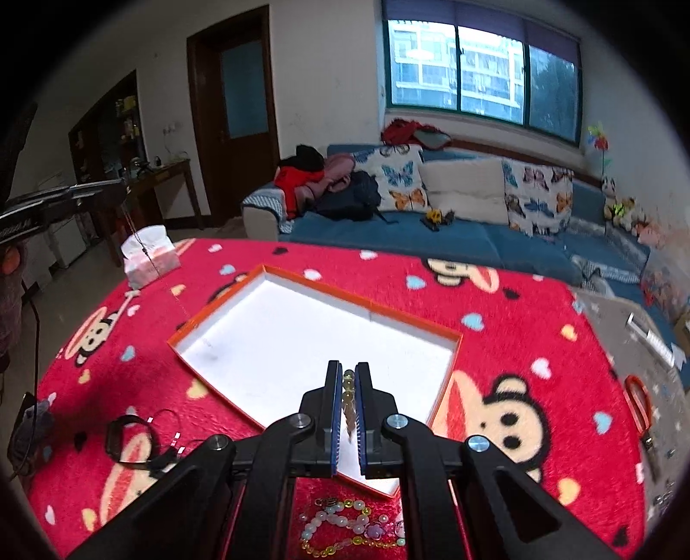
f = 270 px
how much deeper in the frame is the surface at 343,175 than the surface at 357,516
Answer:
131 centimeters
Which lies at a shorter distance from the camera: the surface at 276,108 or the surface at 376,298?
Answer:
the surface at 376,298
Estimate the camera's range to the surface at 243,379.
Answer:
26 centimeters
